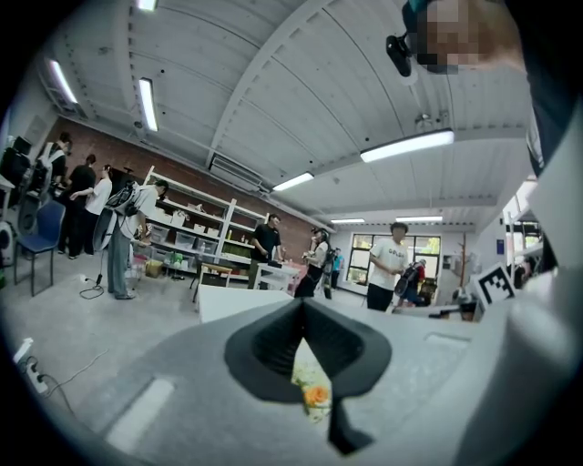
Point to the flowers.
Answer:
(313,393)

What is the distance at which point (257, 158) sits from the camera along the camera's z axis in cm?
278.9

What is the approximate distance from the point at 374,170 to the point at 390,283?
2.068 meters

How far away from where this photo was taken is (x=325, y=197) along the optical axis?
394.2 cm

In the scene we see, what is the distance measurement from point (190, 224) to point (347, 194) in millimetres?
3894

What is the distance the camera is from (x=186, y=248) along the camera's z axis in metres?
2.432

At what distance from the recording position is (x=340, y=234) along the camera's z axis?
565.1cm

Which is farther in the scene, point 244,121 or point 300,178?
point 300,178

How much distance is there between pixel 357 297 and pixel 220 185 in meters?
5.668

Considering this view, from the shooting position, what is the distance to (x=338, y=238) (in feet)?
18.621

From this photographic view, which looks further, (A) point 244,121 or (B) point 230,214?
(B) point 230,214

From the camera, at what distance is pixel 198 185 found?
9.961 feet

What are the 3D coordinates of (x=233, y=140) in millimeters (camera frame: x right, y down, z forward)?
(-1234, -1823, 2284)

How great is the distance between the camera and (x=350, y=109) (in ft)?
4.392

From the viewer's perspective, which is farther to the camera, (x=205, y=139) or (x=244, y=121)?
(x=205, y=139)

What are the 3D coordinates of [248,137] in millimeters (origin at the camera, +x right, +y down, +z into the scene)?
(-892, -1768, 2189)

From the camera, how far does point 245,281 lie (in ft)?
11.608

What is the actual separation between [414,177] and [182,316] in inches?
172.57
